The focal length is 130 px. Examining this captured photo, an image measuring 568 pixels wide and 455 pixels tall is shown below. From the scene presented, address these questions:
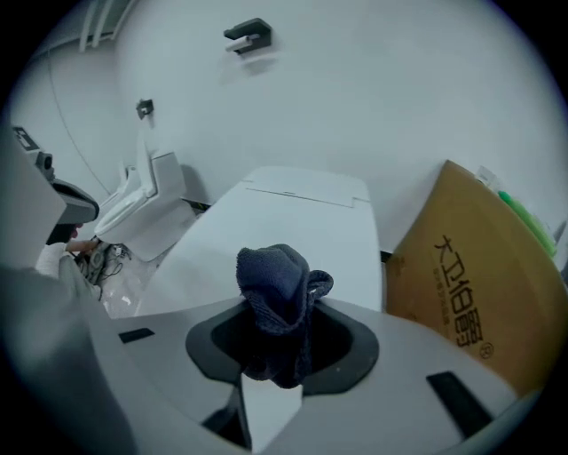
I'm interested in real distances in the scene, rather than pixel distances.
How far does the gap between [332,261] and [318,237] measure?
2.10 inches

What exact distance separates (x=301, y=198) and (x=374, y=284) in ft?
0.80

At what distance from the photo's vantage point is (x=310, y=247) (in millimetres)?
225

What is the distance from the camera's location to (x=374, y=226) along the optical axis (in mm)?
254

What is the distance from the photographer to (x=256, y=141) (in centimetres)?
58.3

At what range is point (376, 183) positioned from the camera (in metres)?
0.49

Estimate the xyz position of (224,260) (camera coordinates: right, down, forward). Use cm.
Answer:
(-10.2, 5.4, 21.1)

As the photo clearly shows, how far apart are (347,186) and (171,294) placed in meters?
0.48

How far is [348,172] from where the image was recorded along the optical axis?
0.52 metres

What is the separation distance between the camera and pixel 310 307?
3.06 inches

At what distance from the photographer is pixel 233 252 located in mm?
223

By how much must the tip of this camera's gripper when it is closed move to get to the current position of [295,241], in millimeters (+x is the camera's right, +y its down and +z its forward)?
(27, -30, 129)

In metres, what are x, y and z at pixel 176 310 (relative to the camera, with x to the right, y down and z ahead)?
(-0.161, 0.122, 0.148)

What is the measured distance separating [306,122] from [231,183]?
0.59 meters

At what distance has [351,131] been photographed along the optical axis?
409 mm

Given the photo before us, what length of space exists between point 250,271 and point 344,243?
7.60 inches

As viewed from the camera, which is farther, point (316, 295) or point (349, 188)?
point (349, 188)

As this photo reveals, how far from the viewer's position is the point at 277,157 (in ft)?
1.97

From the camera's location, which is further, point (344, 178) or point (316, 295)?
point (344, 178)

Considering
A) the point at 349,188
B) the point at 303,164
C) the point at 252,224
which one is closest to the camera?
the point at 252,224

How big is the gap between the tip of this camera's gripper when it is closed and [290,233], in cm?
15.1

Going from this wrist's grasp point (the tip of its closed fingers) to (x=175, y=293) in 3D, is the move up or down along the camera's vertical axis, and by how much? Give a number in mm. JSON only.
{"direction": "down", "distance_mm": 51}

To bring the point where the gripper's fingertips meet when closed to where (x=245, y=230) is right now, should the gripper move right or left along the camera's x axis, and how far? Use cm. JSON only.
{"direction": "left", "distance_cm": 7.1}

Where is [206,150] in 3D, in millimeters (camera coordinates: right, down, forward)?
(-508, -505, 728)

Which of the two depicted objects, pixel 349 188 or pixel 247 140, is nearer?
pixel 349 188

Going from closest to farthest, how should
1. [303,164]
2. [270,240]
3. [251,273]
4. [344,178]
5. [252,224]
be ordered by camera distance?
[251,273], [270,240], [252,224], [344,178], [303,164]
